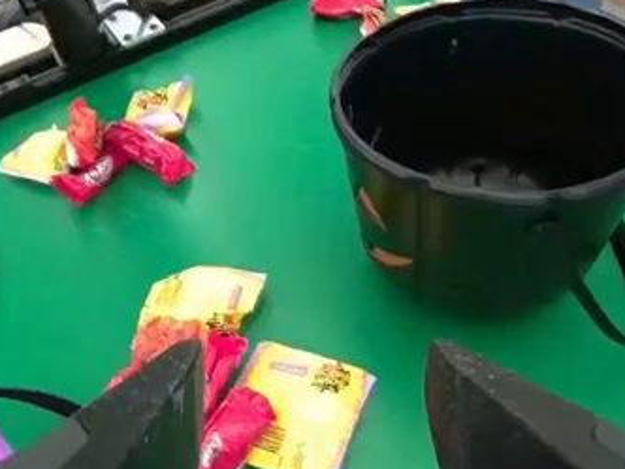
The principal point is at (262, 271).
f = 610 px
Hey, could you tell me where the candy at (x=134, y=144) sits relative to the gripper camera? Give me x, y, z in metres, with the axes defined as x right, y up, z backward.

(-0.107, 0.104, -0.524)

